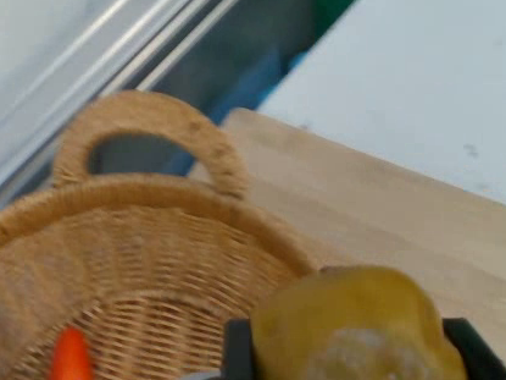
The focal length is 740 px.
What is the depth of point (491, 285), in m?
0.427
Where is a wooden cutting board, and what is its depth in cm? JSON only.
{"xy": [498, 266], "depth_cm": 43.1}
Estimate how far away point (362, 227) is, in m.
0.454
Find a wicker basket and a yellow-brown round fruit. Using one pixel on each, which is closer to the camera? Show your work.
Wicker basket: pixel (145, 260), depth ~ 44.2 cm
Yellow-brown round fruit: pixel (357, 364), depth ~ 14.5 cm
Depths: 14.5 < 44.2
Closer to the camera: yellow-brown round fruit
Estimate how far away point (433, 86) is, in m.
0.512
